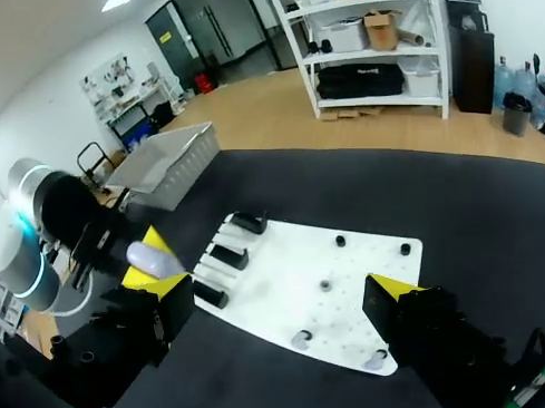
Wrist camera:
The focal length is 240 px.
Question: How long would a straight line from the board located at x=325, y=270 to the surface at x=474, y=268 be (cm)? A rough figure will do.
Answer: around 18 cm

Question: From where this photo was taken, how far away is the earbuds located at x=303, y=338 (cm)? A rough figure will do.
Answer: around 20 cm

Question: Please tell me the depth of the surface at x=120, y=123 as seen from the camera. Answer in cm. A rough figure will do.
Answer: around 349 cm

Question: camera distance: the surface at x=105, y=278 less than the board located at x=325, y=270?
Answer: nope

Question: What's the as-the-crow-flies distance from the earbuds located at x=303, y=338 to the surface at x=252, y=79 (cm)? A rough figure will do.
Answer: around 437 cm

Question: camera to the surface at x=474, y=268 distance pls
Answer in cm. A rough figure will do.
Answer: around 19 cm

